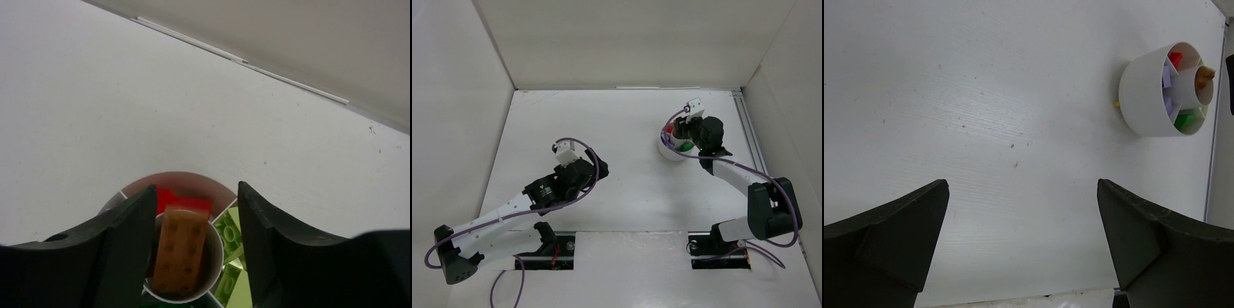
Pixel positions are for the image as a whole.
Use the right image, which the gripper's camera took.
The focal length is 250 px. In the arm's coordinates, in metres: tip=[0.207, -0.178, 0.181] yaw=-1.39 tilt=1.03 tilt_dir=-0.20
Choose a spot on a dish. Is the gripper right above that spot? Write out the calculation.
Dish: pixel (1141, 90)
Where the gripper would land: (948, 174)
Offset right in the picture ≈ 0.272 m
Offset up in the picture ≈ 0.125 m
Picture right, in the arm's axes = (cos(yaw), sin(yaw)) = (cos(-1.39), sin(-1.39)) = (0.180, -0.984)
Picture up, in the arm's axes = (-sin(yaw), cos(yaw)) = (0.984, 0.180)
Move = offset right × picture right + offset up × picture up = 0.272 × (0.180, -0.984) + 0.125 × (0.984, 0.180) = (0.172, -0.245) m
New position = tip + move = (0.207, -0.178) + (0.172, -0.245) = (0.379, -0.423) m
Length of the move = √(0.172² + (-0.245)²) = 0.299 m
Lined up (within 0.02 m)? 0.299 ≥ 0.02, so no
